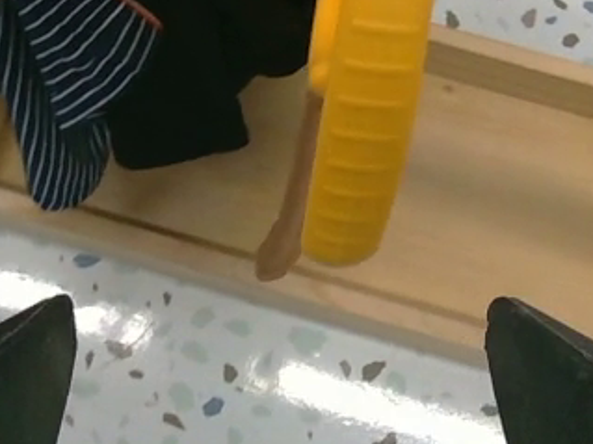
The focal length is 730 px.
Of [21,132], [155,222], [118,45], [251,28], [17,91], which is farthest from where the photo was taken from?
[155,222]

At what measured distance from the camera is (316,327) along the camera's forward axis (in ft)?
1.78

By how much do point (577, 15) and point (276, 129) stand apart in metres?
0.29

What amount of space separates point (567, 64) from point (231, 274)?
11.96 inches

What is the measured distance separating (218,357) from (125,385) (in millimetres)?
69

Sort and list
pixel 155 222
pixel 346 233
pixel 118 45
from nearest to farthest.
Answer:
pixel 346 233 → pixel 118 45 → pixel 155 222

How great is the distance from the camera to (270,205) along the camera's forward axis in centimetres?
56.1

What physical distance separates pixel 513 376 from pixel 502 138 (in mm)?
484

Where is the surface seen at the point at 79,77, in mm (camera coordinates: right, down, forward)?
(-94, -63, 316)

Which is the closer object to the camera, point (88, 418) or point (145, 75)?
point (145, 75)

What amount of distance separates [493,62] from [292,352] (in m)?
0.27

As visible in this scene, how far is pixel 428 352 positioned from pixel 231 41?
0.30 metres

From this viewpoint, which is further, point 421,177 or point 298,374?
point 421,177

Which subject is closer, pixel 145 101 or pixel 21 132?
pixel 145 101

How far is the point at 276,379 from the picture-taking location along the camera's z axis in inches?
20.88

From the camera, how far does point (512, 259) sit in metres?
0.56

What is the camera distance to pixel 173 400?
0.52 meters

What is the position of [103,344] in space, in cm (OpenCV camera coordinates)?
(-14.2, 9.0, 53.2)

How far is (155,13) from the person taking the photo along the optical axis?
1.010 feet

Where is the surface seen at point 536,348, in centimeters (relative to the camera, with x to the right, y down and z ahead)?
(4.0, 2.1, 12.1)

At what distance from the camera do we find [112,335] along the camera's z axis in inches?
21.04

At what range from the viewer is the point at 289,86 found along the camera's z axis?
596mm

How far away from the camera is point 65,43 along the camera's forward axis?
29.9 centimetres
